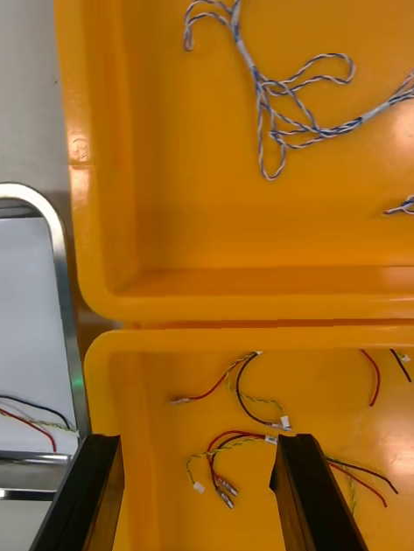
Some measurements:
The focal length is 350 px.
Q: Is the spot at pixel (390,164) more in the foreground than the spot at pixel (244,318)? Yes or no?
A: No.
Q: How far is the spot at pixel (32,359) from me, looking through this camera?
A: Close to 0.287 m.
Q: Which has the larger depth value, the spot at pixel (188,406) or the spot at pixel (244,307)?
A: That would be the spot at pixel (188,406).
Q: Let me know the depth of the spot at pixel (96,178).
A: Maybe 0.194 m.
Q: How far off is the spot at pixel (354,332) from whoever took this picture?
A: About 0.200 m from the camera.
